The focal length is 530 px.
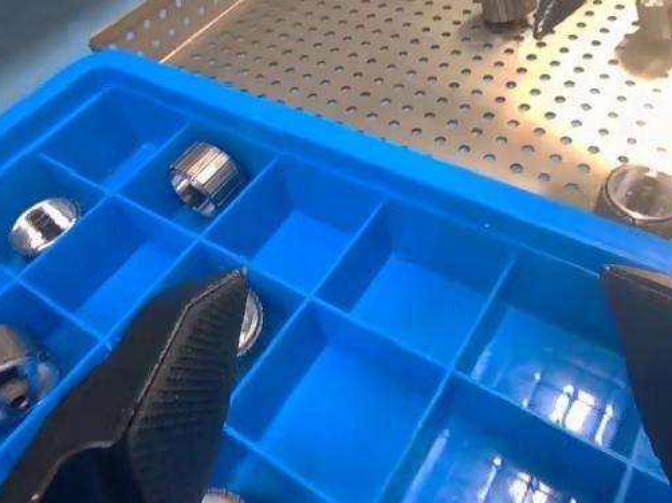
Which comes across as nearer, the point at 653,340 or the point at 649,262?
the point at 653,340

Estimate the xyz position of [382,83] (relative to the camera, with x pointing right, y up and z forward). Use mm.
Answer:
(29, 104, 324)

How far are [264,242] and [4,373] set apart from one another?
4.42 inches

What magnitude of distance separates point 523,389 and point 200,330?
0.147m

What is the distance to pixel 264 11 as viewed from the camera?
1.325 ft

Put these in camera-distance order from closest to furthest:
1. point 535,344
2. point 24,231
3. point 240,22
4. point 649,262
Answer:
1. point 649,262
2. point 535,344
3. point 24,231
4. point 240,22

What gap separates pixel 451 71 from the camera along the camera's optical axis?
1.047ft

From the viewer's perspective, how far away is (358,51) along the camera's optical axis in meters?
0.348

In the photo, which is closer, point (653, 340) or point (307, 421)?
point (653, 340)

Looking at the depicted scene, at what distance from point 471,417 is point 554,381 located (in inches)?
1.40

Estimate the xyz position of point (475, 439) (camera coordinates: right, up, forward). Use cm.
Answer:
(4.9, -6.6, 18.2)

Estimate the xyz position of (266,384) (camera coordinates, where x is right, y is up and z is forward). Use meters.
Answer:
(-0.024, -0.046, 0.186)

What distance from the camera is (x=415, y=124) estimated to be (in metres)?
0.297

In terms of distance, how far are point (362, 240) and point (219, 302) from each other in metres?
0.120

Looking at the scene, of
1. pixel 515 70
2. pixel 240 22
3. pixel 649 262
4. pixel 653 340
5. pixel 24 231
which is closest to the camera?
pixel 653 340

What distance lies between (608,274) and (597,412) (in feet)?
0.350

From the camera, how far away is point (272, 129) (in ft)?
0.718

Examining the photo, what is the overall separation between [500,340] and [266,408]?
0.092m

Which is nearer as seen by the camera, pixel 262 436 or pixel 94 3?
pixel 262 436

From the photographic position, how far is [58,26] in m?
0.439

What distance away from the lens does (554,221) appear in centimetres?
16.5

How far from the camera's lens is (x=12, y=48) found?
1.397ft

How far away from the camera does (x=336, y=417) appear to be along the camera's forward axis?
7.77 inches
